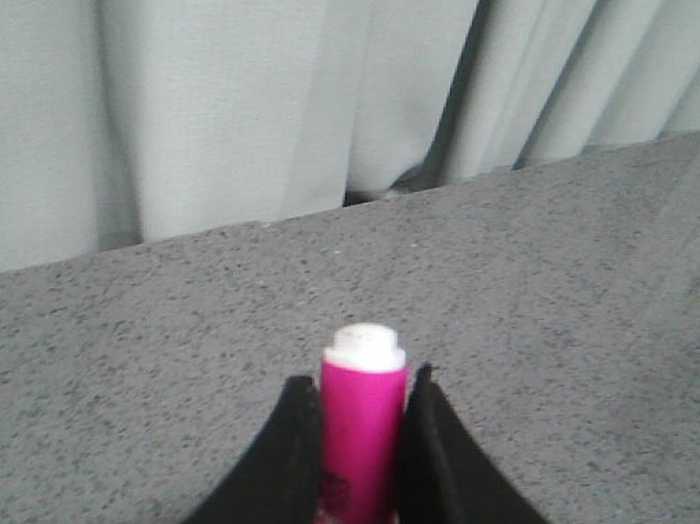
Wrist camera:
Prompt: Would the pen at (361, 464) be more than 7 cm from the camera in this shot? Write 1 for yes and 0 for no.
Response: 1

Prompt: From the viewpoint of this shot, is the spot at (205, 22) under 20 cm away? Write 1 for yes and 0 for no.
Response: 0

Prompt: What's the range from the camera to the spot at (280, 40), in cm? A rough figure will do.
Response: It's about 33 cm away.

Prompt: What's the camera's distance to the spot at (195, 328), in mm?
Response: The camera is 309 mm from the spot at (195, 328).

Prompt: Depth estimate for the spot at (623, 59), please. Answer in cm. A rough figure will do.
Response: It's about 50 cm away.

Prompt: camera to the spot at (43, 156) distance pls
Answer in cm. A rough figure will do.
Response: Looks like 31 cm.

